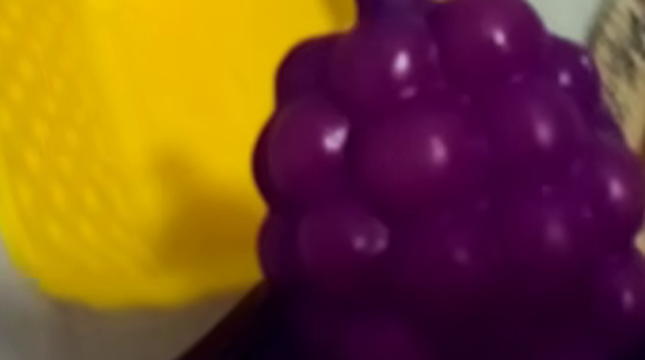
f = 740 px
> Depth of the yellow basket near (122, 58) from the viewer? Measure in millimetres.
377 mm.
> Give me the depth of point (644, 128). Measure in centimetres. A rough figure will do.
34 cm.
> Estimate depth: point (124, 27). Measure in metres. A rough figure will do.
0.38 m.
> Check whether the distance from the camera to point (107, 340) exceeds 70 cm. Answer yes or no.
No.
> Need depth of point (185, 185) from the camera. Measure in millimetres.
359 mm.
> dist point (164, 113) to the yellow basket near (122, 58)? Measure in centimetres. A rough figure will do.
4 cm.
